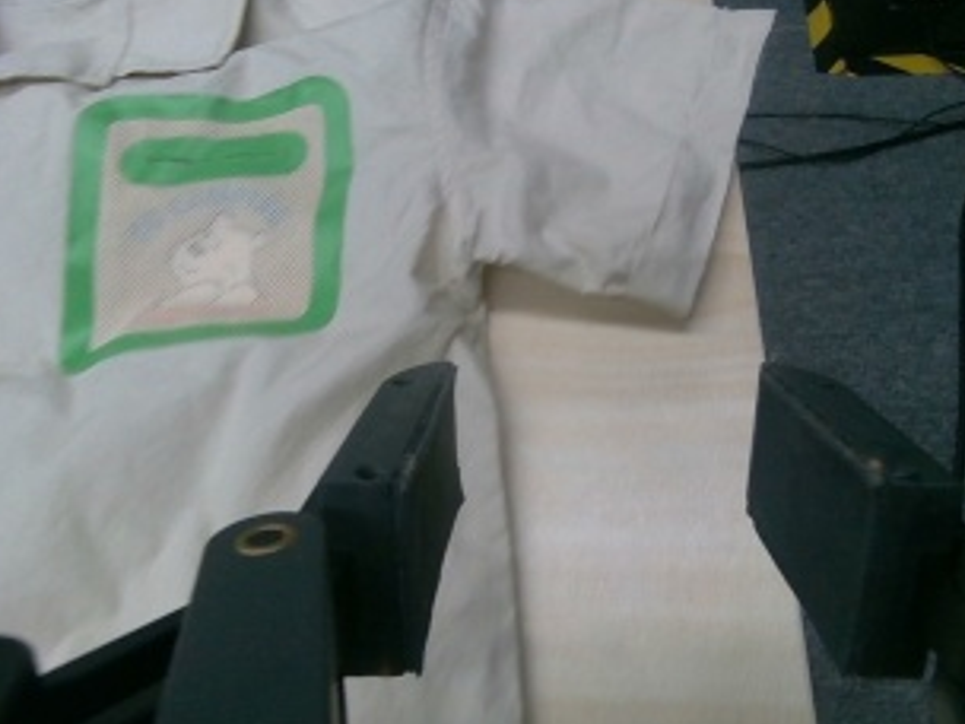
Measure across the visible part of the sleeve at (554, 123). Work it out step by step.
Actual span ≈ 10.7 cm
Edges: (445, 98), (732, 165)
Span in pixels = sqrt((732 - 445)^2 + (165 - 98)^2) = 295 px
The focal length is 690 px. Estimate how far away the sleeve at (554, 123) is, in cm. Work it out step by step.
Depth = focal length * actual span / span in pixels = 690 * 10.7 / 295 = 25.0 cm
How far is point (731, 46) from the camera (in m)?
0.25
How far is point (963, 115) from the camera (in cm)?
112.2
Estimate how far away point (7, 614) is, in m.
0.18
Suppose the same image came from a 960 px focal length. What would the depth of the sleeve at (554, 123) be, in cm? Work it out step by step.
Depth = focal length * actual span / span in pixels = 960 * 10.7 / 295 = 34.8 cm
